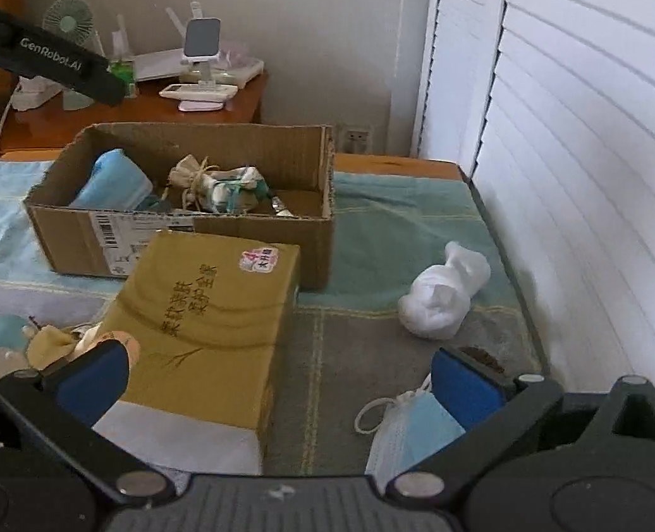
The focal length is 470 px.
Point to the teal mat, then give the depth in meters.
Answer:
(386, 209), 0.423 meters

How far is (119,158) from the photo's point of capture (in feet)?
1.157

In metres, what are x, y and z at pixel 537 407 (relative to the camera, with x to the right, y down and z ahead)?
(0.041, 0.027, 0.082)

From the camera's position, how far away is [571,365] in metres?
0.276

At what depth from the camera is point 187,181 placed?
386 mm

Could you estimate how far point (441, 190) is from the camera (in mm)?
462

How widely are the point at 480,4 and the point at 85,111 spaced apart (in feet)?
2.231

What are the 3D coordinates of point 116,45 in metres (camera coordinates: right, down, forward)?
(-0.372, -0.393, 0.716)

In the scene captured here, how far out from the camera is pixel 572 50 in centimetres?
27.3

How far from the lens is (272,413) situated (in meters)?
0.251

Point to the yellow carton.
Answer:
[208,328]

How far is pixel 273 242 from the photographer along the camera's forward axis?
0.303m

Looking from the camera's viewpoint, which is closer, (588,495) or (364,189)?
(588,495)

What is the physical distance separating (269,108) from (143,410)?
919mm

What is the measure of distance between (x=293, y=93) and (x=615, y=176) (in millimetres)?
855

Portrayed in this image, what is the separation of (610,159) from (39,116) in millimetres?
883

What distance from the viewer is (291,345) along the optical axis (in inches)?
11.91

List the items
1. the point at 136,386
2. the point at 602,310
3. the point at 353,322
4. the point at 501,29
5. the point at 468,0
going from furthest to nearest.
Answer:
the point at 468,0
the point at 501,29
the point at 353,322
the point at 602,310
the point at 136,386

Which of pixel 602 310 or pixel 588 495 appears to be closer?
pixel 588 495
